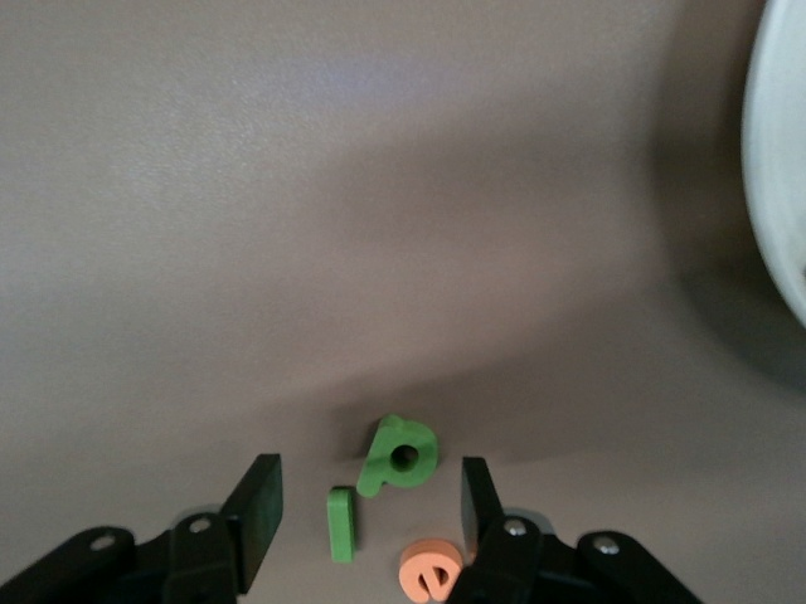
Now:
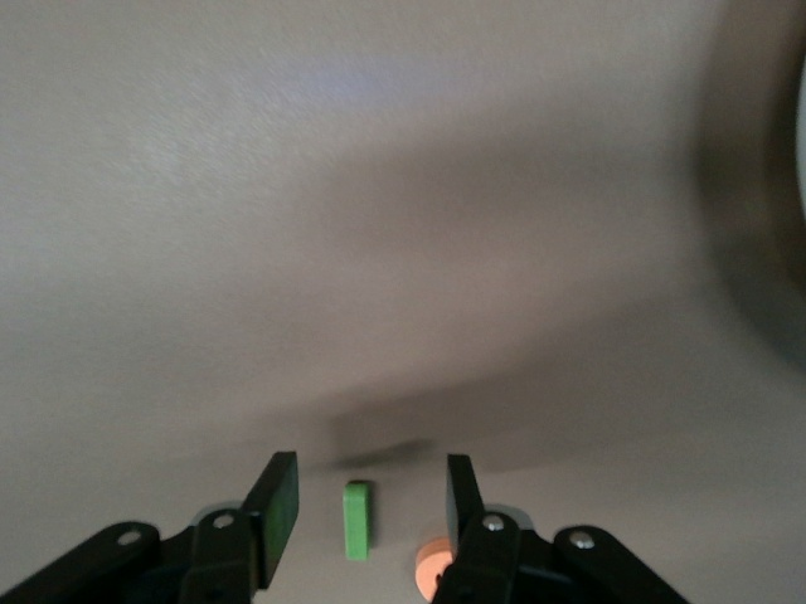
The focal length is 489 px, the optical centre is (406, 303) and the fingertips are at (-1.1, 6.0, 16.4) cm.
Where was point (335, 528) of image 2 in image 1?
[320, 530]
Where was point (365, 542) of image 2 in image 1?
[350, 544]
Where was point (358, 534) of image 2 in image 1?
[342, 536]
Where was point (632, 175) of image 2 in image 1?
[600, 172]
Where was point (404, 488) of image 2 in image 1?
[388, 490]
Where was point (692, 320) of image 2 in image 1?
[653, 314]
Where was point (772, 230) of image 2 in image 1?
[722, 230]
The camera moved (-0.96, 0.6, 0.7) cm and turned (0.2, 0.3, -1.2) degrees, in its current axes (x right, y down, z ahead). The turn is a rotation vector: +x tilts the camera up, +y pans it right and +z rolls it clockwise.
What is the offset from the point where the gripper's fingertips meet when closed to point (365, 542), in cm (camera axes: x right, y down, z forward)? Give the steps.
In image 1: (350, 544)
Lens distortion: small
With the camera's turn undone = (350, 544) rotated by (-0.2, -0.3, 1.2) degrees = (342, 545)
Shift in x = 342 - 365 = -23 px
Pixels from centre = 342 - 406 = -64 px
Depth = (focal length * move right - pixels from centre * move ahead) / shift = (489 * (-0.96) - (-64) * 0.7) / (-23) = (-469.44 - (-44.8)) / (-23) = -424.64 / (-23) = 18.5 cm
Right of the camera = (x - centre x) * depth / focal length = (365 - 406) * 18.5 / 489 = -1.6 cm
Down from the camera = (y - centre y) * depth / focal length = (542 - 303) * 18.5 / 489 = 9.0 cm
From the fingertips = (right, down, depth) - fingertips = (-1.6, 9.0, 18.5) - (-1.1, 6.0, 16.4) = (-0.5, 3.0, 2.1) cm
Between the fingers? no
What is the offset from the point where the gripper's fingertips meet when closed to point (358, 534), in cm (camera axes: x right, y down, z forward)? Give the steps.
In image 1: (342, 536)
Lens distortion: small
With the camera's turn undone = (342, 536) rotated by (-0.2, -0.3, 1.2) degrees = (334, 537)
Shift in x = 334 - 358 = -24 px
Pixels from centre = 334 - 406 = -72 px
Depth = (focal length * move right - pixels from centre * move ahead) / shift = (489 * (-0.96) - (-72) * 0.7) / (-24) = (-469.44 - (-50.4)) / (-24) = -419.04 / (-24) = 17.5 cm
Right of the camera = (x - centre x) * depth / focal length = (358 - 406) * 17.5 / 489 = -1.7 cm
Down from the camera = (y - centre y) * depth / focal length = (534 - 303) * 17.5 / 489 = 8.3 cm
From the fingertips = (right, down, depth) - fingertips = (-1.7, 8.3, 17.5) - (-1.1, 6.0, 16.4) = (-0.6, 2.3, 1.1) cm
Between the fingers? no
